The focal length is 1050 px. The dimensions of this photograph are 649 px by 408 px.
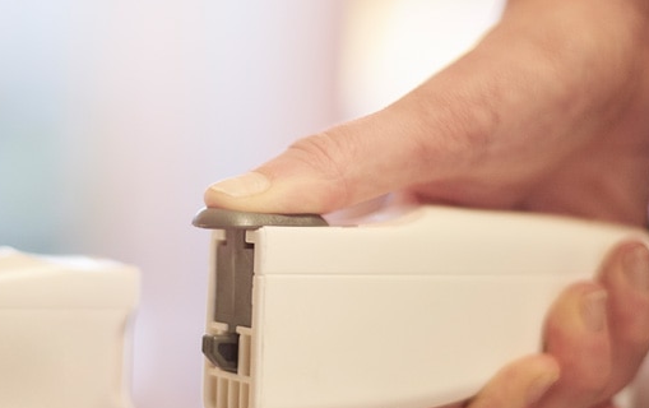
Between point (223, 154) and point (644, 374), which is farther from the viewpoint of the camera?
point (223, 154)

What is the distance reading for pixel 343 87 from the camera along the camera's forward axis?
2304mm

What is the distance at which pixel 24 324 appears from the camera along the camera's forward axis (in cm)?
33

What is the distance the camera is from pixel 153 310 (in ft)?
7.29

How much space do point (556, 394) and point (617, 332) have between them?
0.04 meters

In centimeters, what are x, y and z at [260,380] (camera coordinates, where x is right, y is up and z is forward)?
(-2, -5, 32)

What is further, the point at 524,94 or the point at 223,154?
the point at 223,154

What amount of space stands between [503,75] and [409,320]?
6.0 inches

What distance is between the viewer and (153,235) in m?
2.31

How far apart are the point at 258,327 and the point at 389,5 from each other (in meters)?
2.00

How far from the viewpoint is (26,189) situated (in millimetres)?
2256

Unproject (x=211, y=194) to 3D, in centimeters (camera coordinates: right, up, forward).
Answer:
(-4, 0, 34)

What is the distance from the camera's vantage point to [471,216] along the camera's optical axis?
1.31 feet

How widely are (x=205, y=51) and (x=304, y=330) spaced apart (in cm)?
207

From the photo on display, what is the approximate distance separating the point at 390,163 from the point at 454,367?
8 cm

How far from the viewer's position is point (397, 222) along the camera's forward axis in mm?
369

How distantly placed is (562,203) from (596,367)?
0.13 meters

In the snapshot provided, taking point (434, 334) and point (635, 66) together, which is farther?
point (635, 66)

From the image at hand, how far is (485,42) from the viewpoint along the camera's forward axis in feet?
1.63

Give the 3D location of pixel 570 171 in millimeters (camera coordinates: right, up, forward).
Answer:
(129, 17, 568)

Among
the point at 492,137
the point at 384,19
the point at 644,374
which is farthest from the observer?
the point at 384,19

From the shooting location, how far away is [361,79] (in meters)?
2.28

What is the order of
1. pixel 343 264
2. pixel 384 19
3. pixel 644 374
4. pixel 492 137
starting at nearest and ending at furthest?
pixel 343 264, pixel 492 137, pixel 644 374, pixel 384 19
